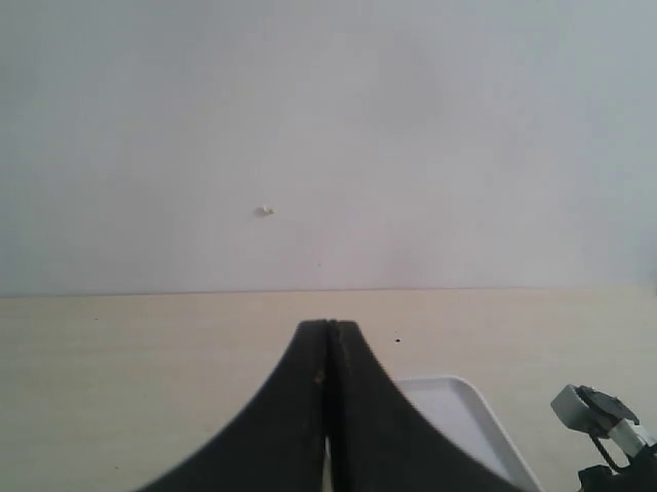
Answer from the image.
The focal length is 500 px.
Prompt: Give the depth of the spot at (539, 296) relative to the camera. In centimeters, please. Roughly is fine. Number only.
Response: 81

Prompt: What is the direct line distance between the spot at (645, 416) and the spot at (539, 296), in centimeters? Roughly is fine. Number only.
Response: 24

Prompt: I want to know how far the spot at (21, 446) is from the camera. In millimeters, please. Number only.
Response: 435

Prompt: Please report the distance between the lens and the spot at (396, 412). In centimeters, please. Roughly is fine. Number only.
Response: 8

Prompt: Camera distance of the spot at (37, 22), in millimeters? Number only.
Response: 460

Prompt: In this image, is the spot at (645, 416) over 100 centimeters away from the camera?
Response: no

